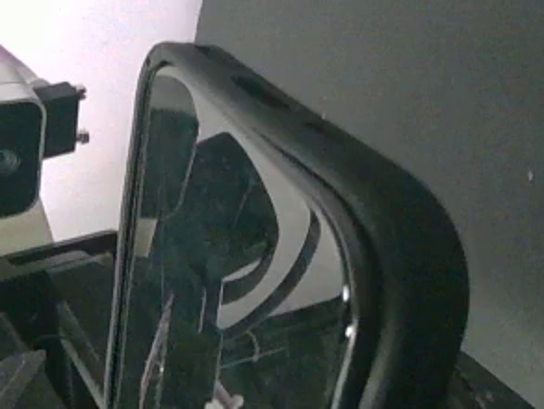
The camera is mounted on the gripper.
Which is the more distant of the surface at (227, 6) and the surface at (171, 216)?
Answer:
I think the surface at (227, 6).
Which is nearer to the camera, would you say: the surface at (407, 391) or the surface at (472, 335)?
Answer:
Closer: the surface at (407, 391)
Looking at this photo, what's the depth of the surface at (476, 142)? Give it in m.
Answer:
The camera is 0.296 meters from the surface at (476, 142).
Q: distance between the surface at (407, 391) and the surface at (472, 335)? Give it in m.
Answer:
About 0.237 meters, straight-line.
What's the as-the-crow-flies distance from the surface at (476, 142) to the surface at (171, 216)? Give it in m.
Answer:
My estimate is 0.205 meters.
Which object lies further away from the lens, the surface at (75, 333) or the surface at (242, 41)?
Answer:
It's the surface at (242, 41).
